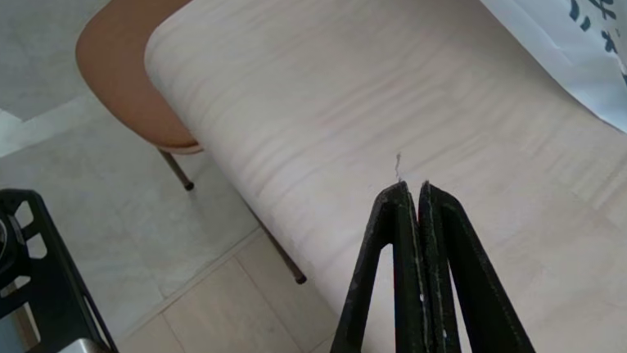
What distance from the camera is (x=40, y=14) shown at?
2.183 m

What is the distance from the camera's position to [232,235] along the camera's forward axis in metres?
1.314

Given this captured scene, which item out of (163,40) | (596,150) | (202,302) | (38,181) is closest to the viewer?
(596,150)

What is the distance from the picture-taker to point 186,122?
39.5 centimetres

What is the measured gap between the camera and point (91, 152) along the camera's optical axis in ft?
5.491

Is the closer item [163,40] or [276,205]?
[276,205]

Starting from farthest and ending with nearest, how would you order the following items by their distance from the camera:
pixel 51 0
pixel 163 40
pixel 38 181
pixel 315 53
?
pixel 51 0
pixel 38 181
pixel 163 40
pixel 315 53

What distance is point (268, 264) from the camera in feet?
4.046

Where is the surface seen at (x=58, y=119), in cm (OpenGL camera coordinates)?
(-82.1, 18.0, -181.2)

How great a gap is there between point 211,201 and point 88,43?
505 millimetres

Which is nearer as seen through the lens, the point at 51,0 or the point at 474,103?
the point at 474,103

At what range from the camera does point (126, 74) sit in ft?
3.059

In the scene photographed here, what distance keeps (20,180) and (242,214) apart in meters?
0.825

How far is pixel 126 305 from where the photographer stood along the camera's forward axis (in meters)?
1.323

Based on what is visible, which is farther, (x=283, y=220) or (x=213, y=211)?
(x=213, y=211)

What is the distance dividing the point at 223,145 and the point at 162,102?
1.787 feet

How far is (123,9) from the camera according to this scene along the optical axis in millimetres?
1033

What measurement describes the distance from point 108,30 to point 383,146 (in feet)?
2.785

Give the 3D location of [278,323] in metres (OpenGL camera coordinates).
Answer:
(-0.075, -0.319, -1.146)

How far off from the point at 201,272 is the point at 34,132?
90.6cm

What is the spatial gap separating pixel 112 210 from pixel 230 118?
125.3 centimetres

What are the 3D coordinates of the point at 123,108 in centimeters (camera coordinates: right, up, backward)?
(-30.5, 10.9, -89.8)

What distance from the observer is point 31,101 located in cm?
191.5
